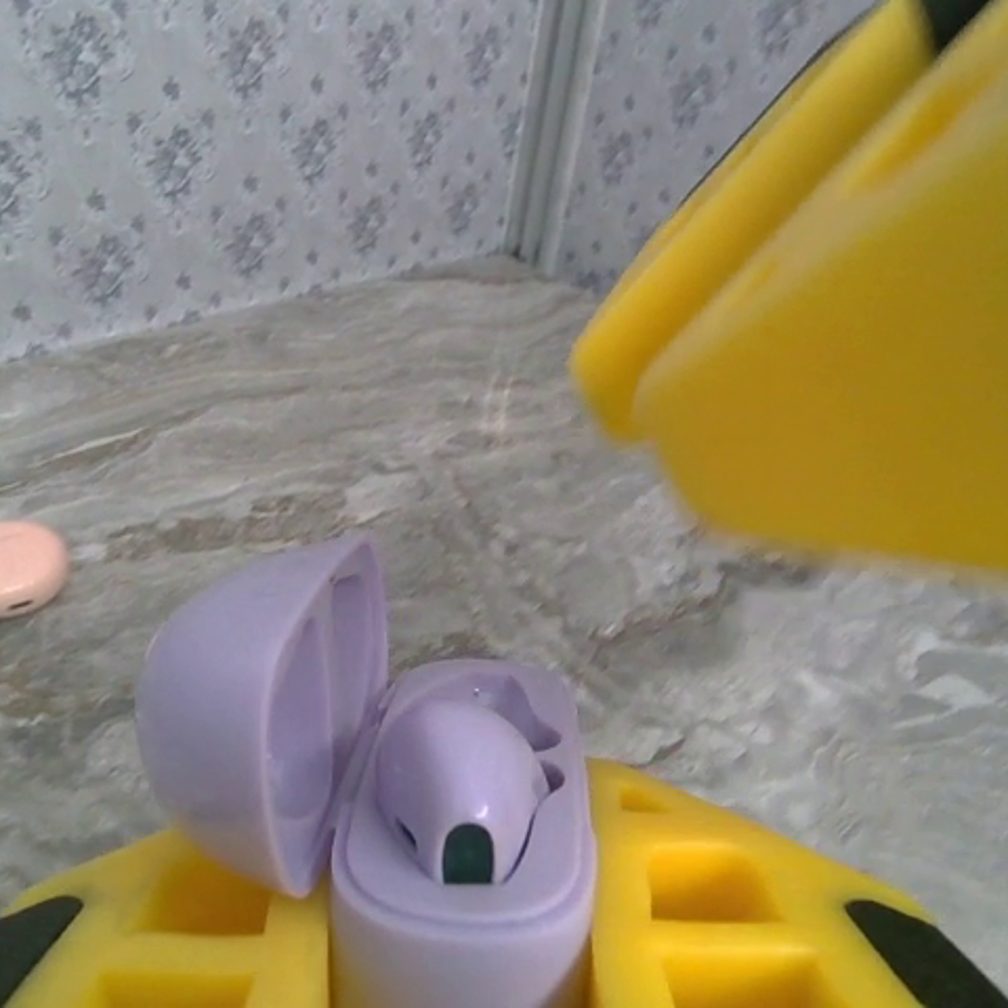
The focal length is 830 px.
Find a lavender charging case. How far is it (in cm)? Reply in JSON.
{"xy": [265, 702], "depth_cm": 5.5}
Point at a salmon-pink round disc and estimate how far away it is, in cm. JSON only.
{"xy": [5, 568], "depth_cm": 33.7}
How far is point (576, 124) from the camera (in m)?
0.76
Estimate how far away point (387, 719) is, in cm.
7.3
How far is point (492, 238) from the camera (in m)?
0.81
